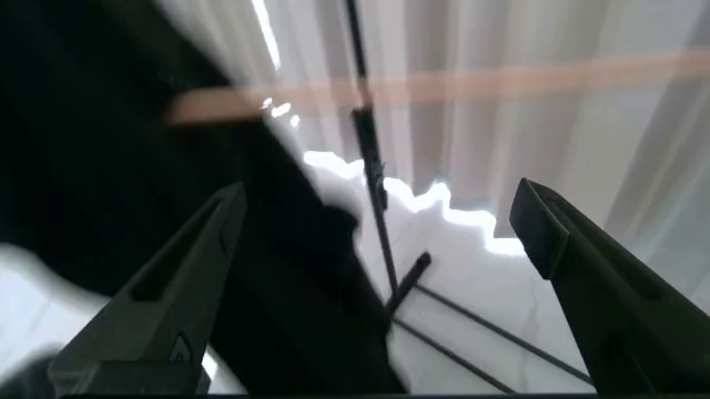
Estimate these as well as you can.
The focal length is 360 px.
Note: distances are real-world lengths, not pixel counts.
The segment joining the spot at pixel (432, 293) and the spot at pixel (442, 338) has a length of 15.3 centimeters.
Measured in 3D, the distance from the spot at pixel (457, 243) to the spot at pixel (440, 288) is 17.9 centimeters.
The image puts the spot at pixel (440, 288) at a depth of 118.5 centimeters.
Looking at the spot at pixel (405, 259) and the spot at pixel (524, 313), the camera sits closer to the spot at pixel (524, 313).
